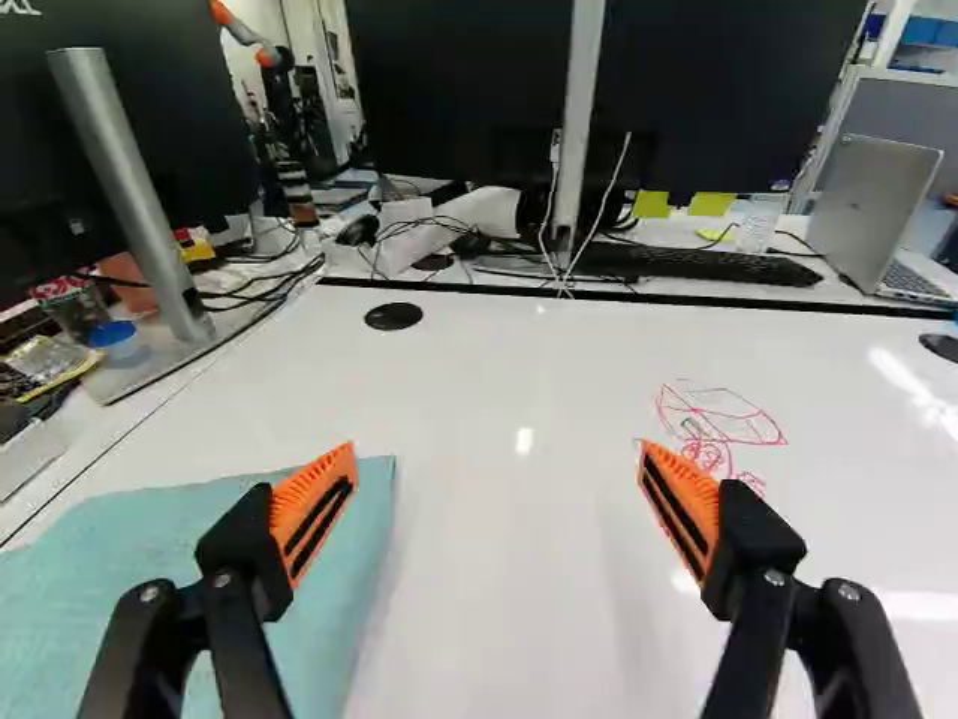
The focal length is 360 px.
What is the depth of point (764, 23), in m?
0.450
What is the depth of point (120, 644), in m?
0.087
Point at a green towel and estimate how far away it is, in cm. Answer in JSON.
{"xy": [121, 539], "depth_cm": 25.0}
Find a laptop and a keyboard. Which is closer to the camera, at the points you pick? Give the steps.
Laptop: pixel (876, 183), depth ≈ 58.7 cm
Keyboard: pixel (606, 258), depth ≈ 65.7 cm
Depths: 58.7 < 65.7
Closer: laptop
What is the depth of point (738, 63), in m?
0.484
